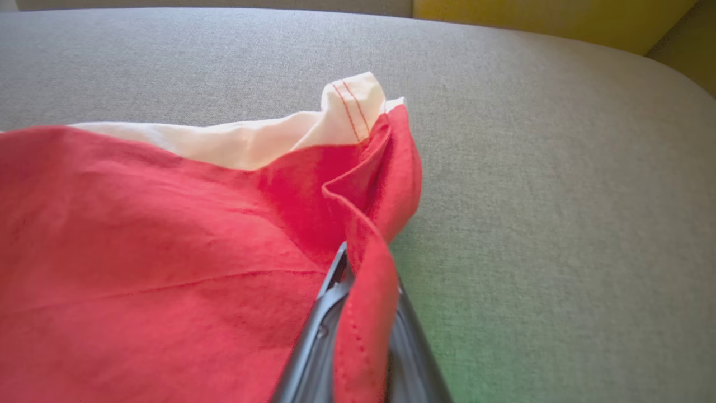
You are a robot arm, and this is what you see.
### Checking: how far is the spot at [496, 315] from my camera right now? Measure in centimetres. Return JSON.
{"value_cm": 12.7}

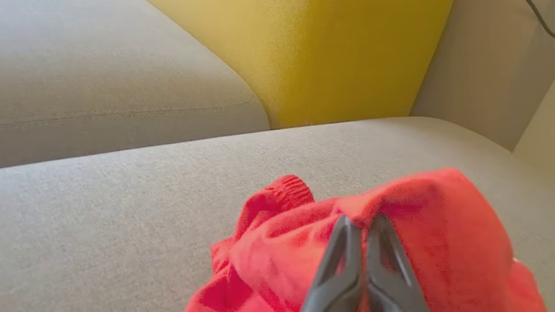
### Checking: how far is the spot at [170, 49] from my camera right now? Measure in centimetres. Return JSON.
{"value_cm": 67.4}

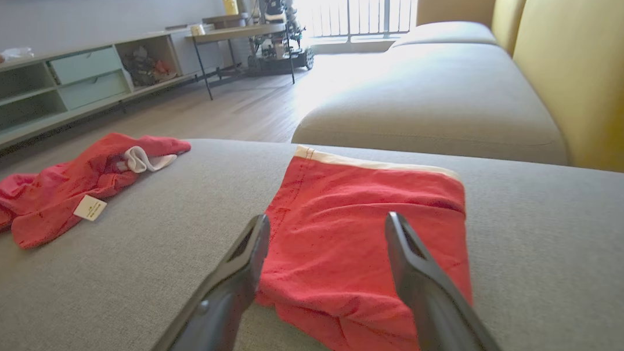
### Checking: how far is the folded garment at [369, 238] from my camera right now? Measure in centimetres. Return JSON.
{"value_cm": 19.1}

